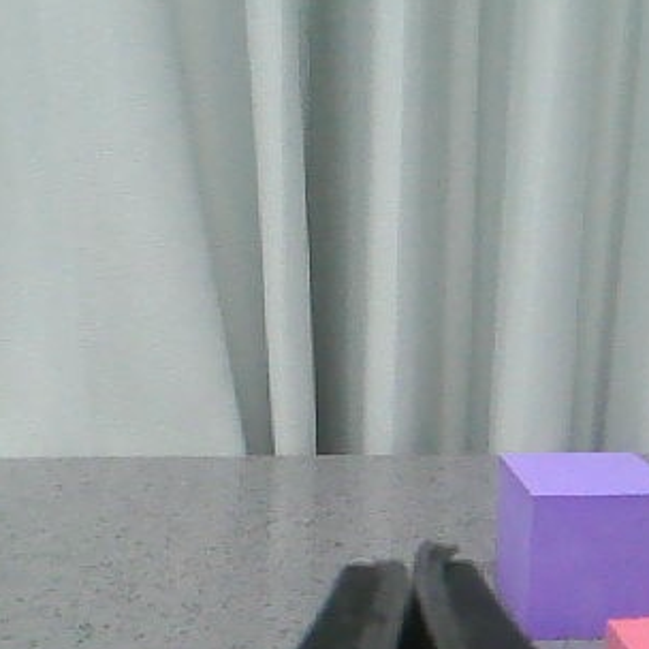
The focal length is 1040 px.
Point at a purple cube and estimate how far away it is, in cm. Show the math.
Location: (590, 521)
Edge pixels: (590, 453), (590, 637)
Size in pixels = 637 - 453 = 184 px
True size ≈ 7.8 cm
Depth = focal length × true size / size in pixels = 1040 × 7.8 / 184 = 44.1 cm
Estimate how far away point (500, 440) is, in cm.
69.6
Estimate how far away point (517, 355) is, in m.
0.68
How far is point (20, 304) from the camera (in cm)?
63.8
